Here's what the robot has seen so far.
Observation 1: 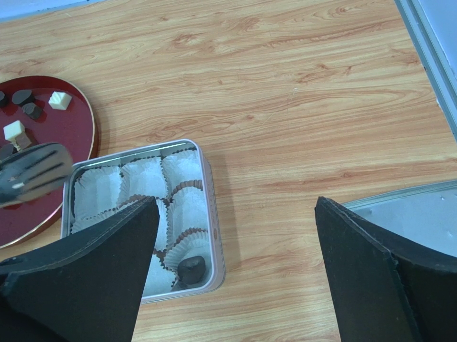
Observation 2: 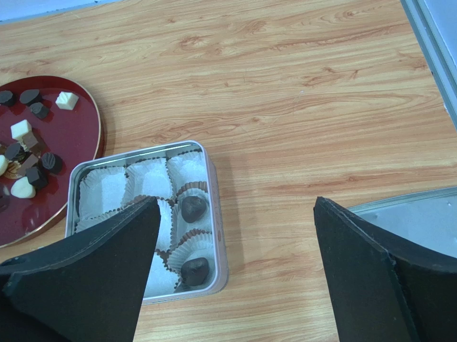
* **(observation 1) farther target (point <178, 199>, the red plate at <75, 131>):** The red plate at <75, 131>.
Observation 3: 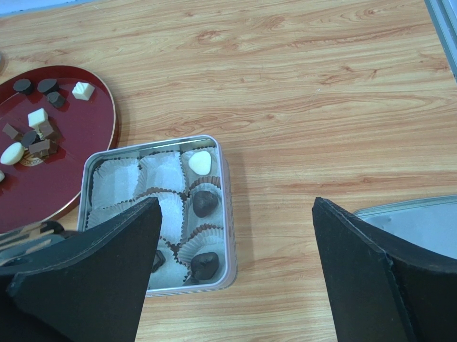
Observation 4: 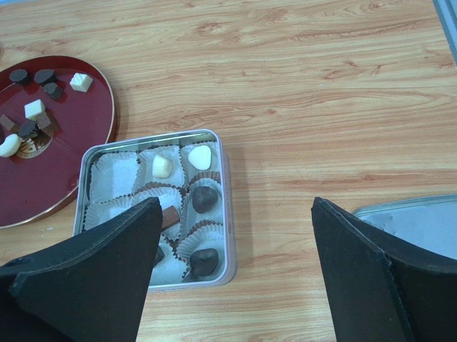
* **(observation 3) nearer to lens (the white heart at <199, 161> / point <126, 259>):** Point <126, 259>.
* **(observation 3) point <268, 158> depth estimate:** 42.2 cm.
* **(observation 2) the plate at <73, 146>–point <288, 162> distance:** 33.6 cm.
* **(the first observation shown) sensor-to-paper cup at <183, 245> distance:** 36.7 cm.
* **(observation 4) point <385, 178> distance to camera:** 37.5 cm.
